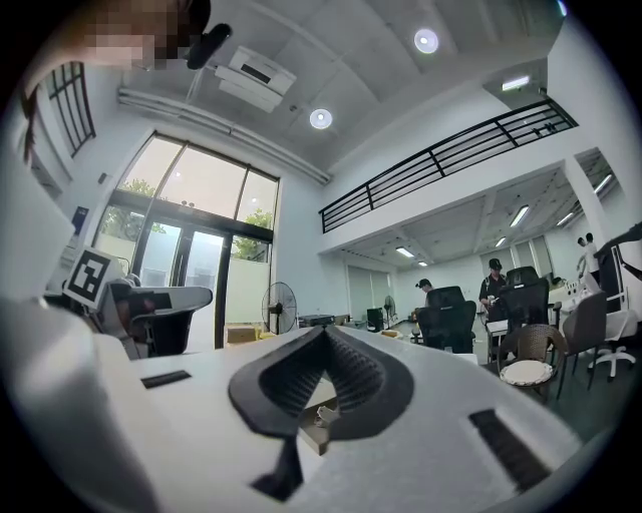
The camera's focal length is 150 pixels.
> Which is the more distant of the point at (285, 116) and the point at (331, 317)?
The point at (285, 116).
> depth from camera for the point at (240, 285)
2.72 m.
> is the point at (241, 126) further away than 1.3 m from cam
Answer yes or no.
Yes.
